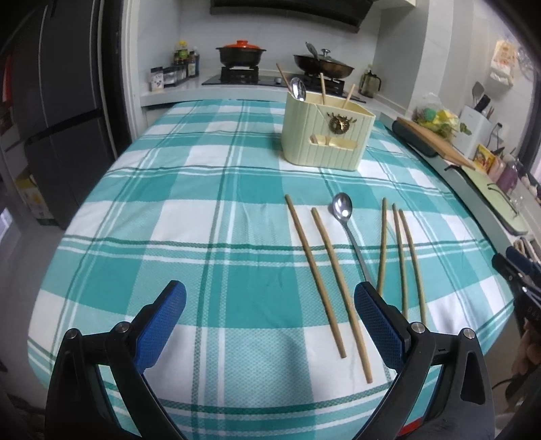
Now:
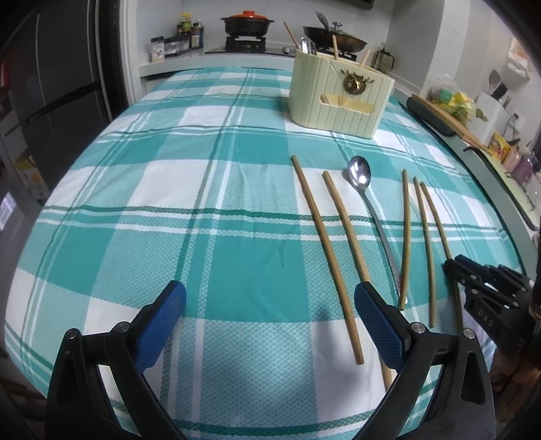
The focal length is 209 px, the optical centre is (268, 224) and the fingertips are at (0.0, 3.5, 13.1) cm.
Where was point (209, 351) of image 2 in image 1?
[229, 351]
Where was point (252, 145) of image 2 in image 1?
[252, 186]
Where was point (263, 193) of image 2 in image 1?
[263, 229]
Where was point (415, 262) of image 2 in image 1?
[390, 278]
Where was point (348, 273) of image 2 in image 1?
[331, 290]
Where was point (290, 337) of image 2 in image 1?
[289, 339]
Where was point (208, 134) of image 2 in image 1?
[213, 175]
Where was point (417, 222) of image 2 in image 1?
[393, 245]
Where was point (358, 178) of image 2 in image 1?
[341, 212]
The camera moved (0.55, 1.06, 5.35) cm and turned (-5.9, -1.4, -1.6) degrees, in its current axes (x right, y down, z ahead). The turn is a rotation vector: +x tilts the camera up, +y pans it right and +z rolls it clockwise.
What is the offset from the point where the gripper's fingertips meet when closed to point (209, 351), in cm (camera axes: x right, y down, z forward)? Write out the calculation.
Same point in image 1: (229, 351)
Lens distortion: too large to triangulate
Depth by eye ≈ 11.4 cm
Right of the camera ≈ -3.9 cm
Down from the camera ≈ 8.3 cm
From the fingertips = (right, down, depth) - fingertips = (-3.9, 8.3, 11.4) - (0.0, 3.5, 13.1) = (-3.9, 4.8, -1.7) cm
If I closed now, would that point be between the fingertips? no
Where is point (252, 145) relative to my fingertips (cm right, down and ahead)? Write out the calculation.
Same point in image 1: (252, 186)
Lens distortion: too large to triangulate
Depth by eye ≈ 26.1 cm
Right of the camera ≈ -2.1 cm
Down from the camera ≈ -10.3 cm
From the fingertips = (right, down, depth) - fingertips = (-2.1, -10.3, 26.1) - (0.0, 3.5, 13.1) = (-2.1, -13.8, 13.0) cm
If I closed now, would that point be between the fingertips? no
